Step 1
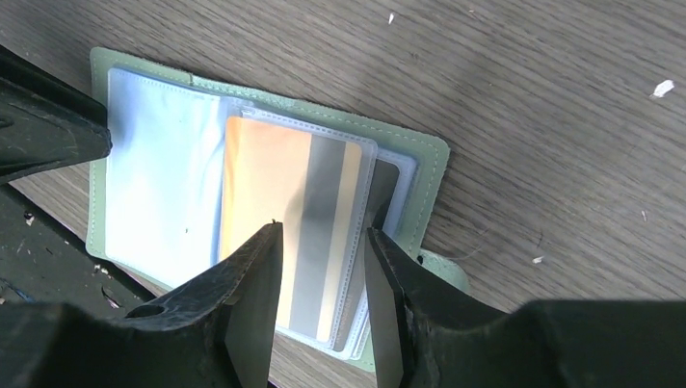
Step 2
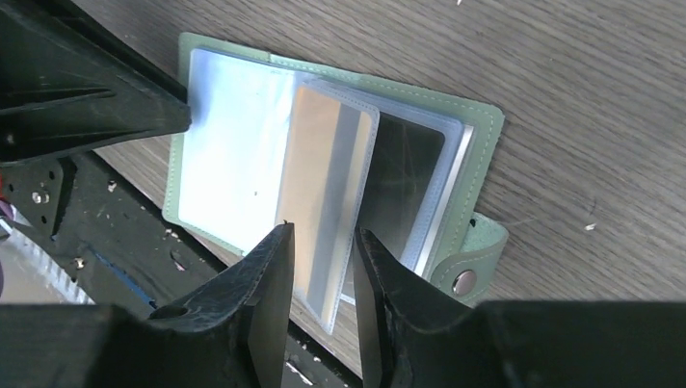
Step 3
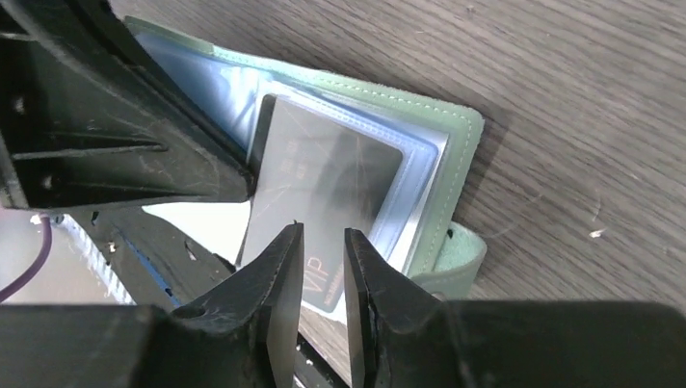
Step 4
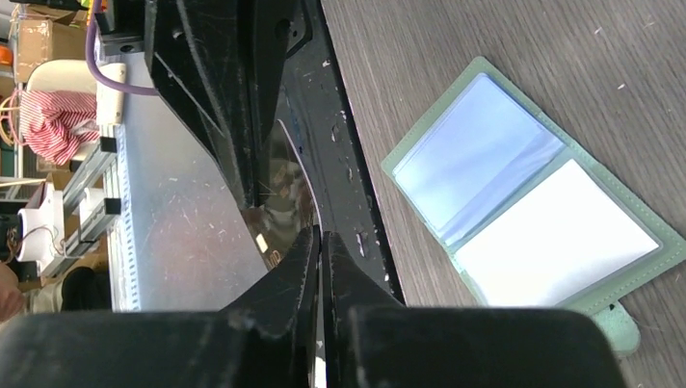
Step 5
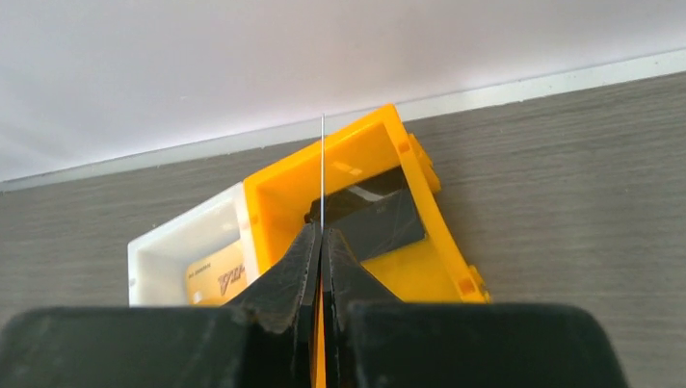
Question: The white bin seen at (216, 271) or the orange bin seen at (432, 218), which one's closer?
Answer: The orange bin

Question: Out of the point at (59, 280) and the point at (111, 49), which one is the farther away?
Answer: The point at (59, 280)

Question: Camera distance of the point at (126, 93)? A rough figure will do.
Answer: 38 centimeters

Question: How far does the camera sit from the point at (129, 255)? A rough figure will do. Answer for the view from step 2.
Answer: 27 centimeters

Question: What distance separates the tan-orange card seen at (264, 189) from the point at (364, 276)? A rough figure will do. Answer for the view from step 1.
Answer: 5 centimeters

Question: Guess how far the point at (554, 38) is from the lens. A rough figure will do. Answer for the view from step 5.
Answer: 28 centimeters

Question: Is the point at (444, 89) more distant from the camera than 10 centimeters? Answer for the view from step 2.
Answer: Yes

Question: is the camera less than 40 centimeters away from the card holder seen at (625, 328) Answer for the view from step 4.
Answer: Yes

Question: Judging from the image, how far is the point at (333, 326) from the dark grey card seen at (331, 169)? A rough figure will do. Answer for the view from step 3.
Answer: 9 centimeters

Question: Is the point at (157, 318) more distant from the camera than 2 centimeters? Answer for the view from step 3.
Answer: Yes

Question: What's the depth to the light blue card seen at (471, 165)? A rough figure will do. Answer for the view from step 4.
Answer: 27 centimeters

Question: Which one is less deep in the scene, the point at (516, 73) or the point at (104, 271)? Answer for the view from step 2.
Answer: The point at (516, 73)

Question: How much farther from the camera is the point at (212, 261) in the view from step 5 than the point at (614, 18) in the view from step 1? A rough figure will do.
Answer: 23 centimeters

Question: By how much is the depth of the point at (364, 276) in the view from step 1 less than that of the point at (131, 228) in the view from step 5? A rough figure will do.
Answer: 30 centimeters

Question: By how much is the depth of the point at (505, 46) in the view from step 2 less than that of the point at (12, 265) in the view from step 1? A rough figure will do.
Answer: 10 centimeters

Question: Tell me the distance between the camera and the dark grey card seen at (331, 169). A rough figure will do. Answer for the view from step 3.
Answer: 15 centimeters

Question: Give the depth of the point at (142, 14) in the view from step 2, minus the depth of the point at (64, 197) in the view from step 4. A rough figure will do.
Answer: -65 centimeters

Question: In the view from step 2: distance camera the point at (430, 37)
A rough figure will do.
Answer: 16 centimeters

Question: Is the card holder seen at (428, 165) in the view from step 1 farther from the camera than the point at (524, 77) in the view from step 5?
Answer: No

